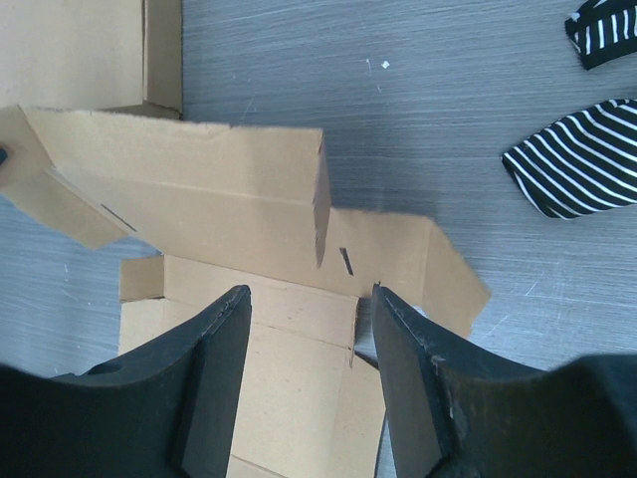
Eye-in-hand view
Depth reading at the paper box at (260, 388)?
Answer:
47.3 cm
Looking at this photo, is point (302, 335) farther from the camera than point (276, 193)? (Y/N)
Answer:
Y
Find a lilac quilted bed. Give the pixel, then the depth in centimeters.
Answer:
no lilac quilted bed in this image
Work out how far point (285, 61) is from the camera's viewpoint.
Answer:
43.5 cm
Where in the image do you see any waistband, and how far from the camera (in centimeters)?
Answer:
not visible
